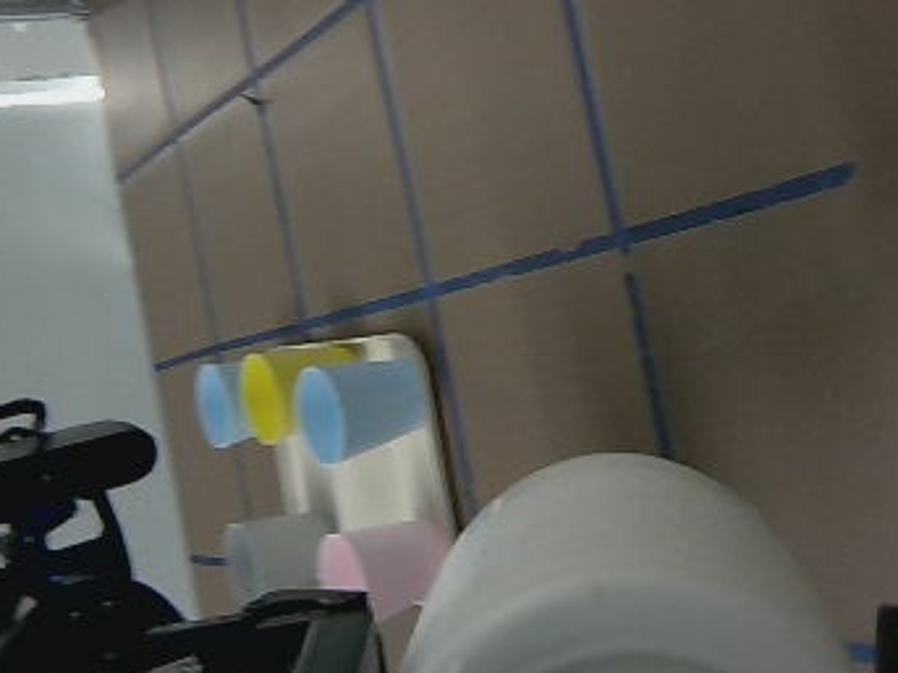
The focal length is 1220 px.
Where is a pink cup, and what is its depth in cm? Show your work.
Position in the image: (391, 559)
Edges: (379, 524), (392, 615)
Size in the image = √((392 - 379)² + (615 - 524)²) = 92 px
Physical size ≈ 6.9 cm
Distance from the camera = focal length · physical size / size in the image = 1220 · 6.9 / 92 = 91.5 cm
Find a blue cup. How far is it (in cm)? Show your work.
Position in the image: (357, 407)
Edges: (300, 417), (425, 403)
Size in the image = √((425 - 300)² + (417 - 403)²) = 126 px
Physical size ≈ 9.9 cm
Distance from the camera = focal length · physical size / size in the image = 1220 · 9.9 / 126 = 95.9 cm
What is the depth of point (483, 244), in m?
0.863
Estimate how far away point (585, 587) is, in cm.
12.4
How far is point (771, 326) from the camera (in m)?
0.645
